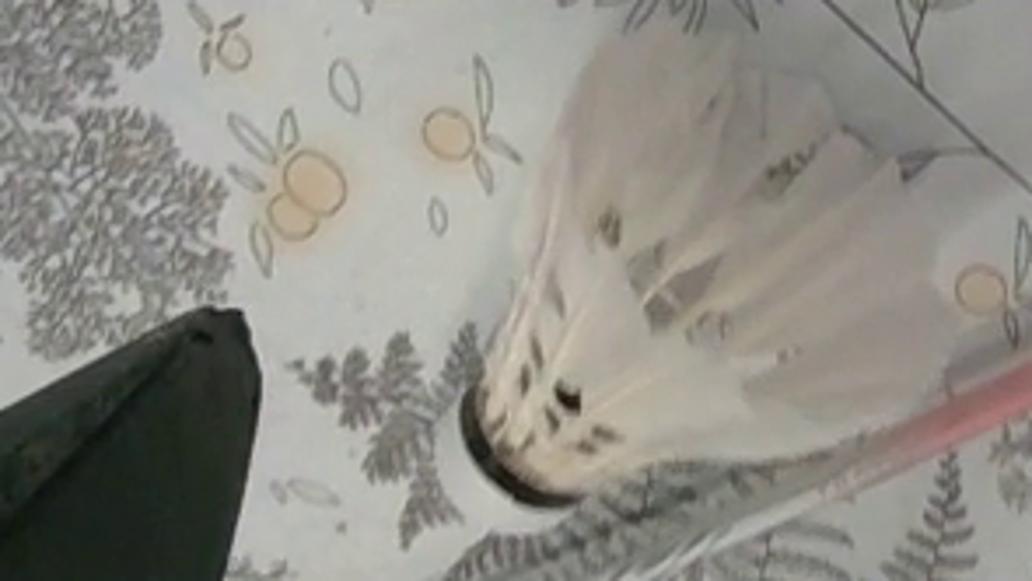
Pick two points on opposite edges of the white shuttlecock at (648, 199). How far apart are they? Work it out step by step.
True size ≈ 6.4 cm
Opposite edges: (608, 47), (717, 460)
Apparent size = √((717 − 608)² + (460 − 47)²) = 427 px
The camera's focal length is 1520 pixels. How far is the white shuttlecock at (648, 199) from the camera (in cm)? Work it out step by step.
Depth = focal length × true size / apparent size = 1520 × 6.4 / 427 = 22.8 cm
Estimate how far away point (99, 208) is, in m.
0.247
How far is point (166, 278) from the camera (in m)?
0.252
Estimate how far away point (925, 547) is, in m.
0.263
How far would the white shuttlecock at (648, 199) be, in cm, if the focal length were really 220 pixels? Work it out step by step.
Depth = focal length × true size / apparent size = 220 × 6.4 / 427 = 3.3 cm
